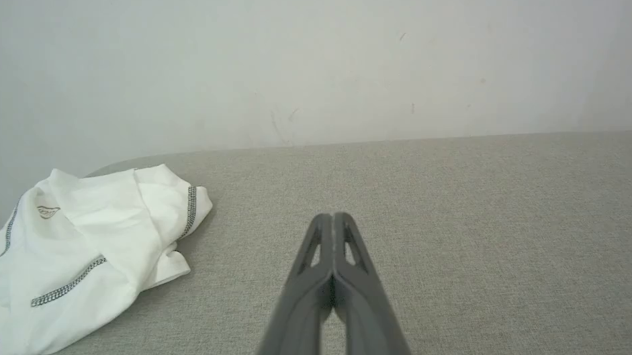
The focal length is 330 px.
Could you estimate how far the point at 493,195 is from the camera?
0.345 m

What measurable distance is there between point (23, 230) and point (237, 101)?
0.383 metres

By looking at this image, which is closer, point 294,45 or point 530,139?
point 530,139

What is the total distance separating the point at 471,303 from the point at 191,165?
0.399 metres

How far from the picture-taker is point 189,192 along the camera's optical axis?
1.192 ft

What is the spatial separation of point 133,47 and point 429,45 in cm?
50.9

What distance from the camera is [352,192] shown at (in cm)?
37.5

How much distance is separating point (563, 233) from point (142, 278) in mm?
362

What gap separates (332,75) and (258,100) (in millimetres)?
149

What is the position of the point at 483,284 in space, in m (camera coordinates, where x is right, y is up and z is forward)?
(0.131, -0.085, 0.255)

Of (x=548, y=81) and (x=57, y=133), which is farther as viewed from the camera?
(x=57, y=133)

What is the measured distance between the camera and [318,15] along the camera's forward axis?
549mm

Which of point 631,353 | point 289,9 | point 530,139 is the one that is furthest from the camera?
point 289,9

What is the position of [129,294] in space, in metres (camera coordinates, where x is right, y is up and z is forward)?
(-0.142, -0.090, 0.265)

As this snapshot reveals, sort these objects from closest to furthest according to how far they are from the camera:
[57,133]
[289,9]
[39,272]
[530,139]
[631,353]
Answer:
[631,353] → [39,272] → [530,139] → [289,9] → [57,133]

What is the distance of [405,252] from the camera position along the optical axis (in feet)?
0.951

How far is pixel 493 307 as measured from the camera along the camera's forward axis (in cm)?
23.9

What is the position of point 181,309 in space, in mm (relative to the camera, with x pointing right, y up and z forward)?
(-107, -105, 275)

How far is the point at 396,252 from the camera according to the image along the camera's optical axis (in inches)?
11.46

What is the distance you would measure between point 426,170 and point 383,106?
0.883 feet

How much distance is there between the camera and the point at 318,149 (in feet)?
1.613

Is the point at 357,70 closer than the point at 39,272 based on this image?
No

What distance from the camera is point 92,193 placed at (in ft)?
1.311
